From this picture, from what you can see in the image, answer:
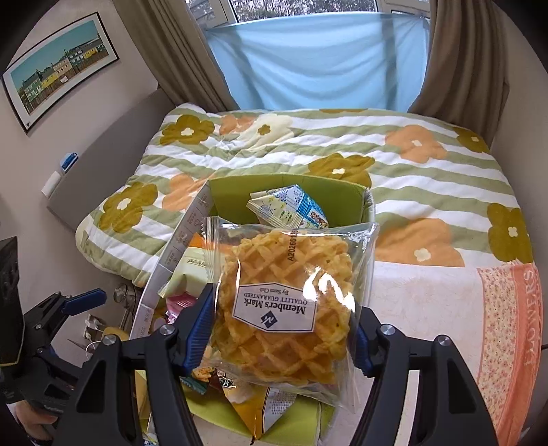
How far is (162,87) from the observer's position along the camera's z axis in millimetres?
1035

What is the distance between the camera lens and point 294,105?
4.046 feet

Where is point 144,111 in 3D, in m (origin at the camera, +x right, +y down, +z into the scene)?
(-0.813, -0.767, 0.969)

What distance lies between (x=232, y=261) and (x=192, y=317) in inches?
1.54

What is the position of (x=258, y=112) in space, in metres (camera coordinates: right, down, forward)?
(-0.090, -0.702, 1.079)

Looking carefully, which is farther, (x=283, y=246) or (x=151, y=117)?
(x=151, y=117)

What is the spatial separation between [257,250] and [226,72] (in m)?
1.486

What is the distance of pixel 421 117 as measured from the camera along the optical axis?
29.18 inches

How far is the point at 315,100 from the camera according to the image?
3.791 feet

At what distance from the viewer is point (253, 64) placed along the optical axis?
1.027 meters

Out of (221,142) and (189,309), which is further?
(221,142)

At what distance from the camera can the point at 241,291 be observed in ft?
0.325

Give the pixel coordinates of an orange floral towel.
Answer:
[507,336]

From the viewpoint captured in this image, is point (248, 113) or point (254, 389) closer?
point (254, 389)

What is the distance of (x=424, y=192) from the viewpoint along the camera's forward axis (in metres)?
0.547

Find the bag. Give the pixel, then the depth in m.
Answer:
[291, 187], 0.241 m

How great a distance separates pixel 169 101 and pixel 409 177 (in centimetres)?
147.8

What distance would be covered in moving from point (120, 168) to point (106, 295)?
106.8 centimetres

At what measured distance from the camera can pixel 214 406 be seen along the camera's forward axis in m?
0.178
